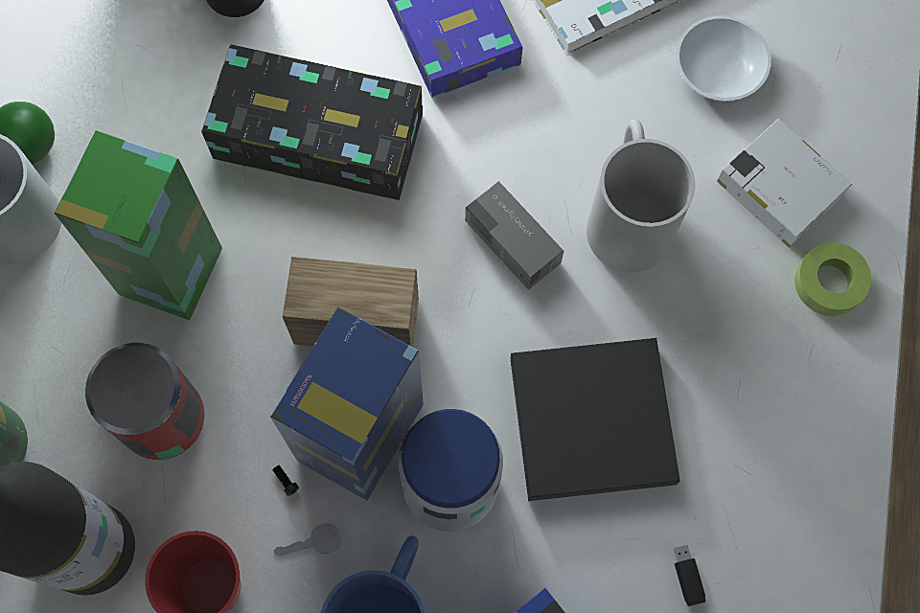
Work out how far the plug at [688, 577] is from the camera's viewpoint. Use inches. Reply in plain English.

It's roughly 41.2 in from the lens.

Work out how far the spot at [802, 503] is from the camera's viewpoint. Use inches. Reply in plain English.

It's roughly 42.3 in from the lens.

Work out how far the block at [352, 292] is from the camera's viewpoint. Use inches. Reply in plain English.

It's roughly 41.0 in from the lens.

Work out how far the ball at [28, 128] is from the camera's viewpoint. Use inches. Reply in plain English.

It's roughly 43.9 in from the lens.

